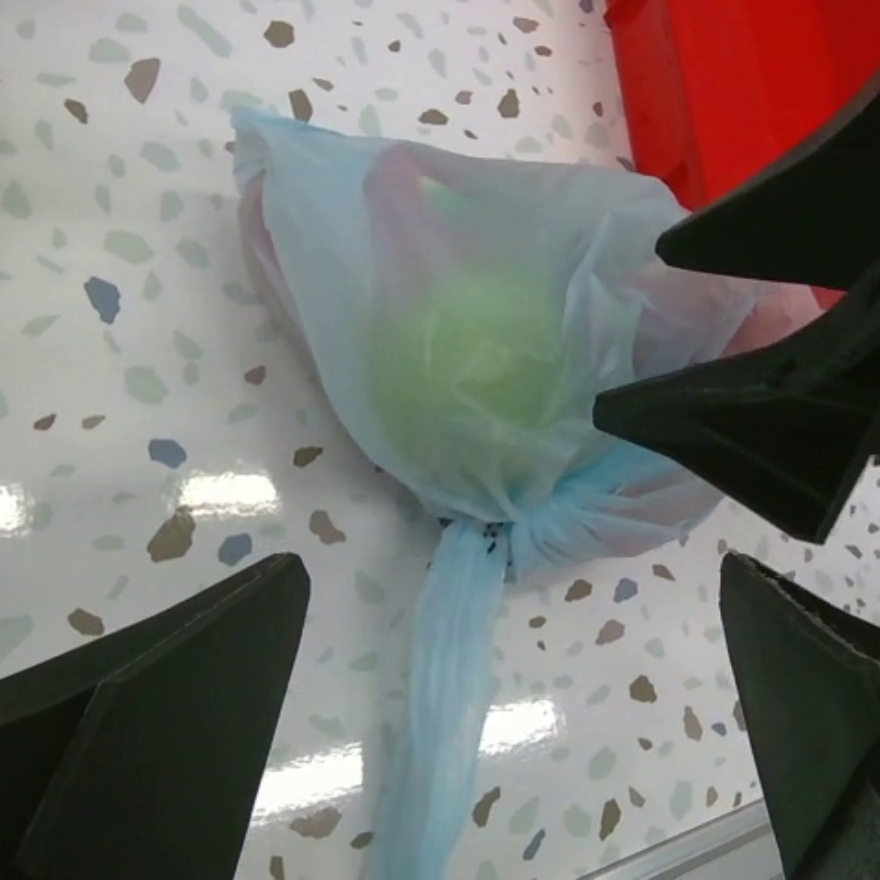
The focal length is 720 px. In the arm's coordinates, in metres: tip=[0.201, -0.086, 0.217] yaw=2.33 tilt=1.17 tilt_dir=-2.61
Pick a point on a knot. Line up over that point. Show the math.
Knot: pixel (525, 521)
Spot straight below the gripper: (303, 608)
Gap right in the picture ≈ 0.074 m
Gap up in the picture ≈ 0.036 m
Picture right, in the arm's axes = (cos(yaw), sin(yaw)) = (cos(2.33), sin(2.33)) = (-0.688, 0.725)
Picture up, in the arm's axes = (-sin(yaw), cos(yaw)) = (-0.725, -0.688)
Move = gap right × picture right + gap up × picture up = 0.074 × (-0.688, 0.725) + 0.036 × (-0.725, -0.688) = (-0.077, 0.029) m
New position = tip + move = (0.201, -0.086) + (-0.077, 0.029) = (0.124, -0.057) m
Length of the move = √((-0.077)² + 0.029²) = 0.082 m
Lined up already (within 0.02 m)? 0.082 ≥ 0.02, so no
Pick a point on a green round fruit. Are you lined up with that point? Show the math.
Green round fruit: pixel (466, 351)
Spot straight below the gripper: (303, 608)
Gap right in the picture ≈ 0.026 m
Gap up in the picture ≈ 0.088 m
Picture right, in the arm's axes = (cos(yaw), sin(yaw)) = (cos(2.33), sin(2.33)) = (-0.688, 0.725)
Picture up, in the arm's axes = (-sin(yaw), cos(yaw)) = (-0.725, -0.688)
Move = gap right × picture right + gap up × picture up = 0.026 × (-0.688, 0.725) + 0.088 × (-0.725, -0.688) = (-0.082, -0.042) m
New position = tip + move = (0.201, -0.086) + (-0.082, -0.042) = (0.119, -0.128) m
Length of the move = √((-0.082)² + (-0.042)²) = 0.092 m
Lined up (within 0.02 m)? 0.092 ≥ 0.02, so no
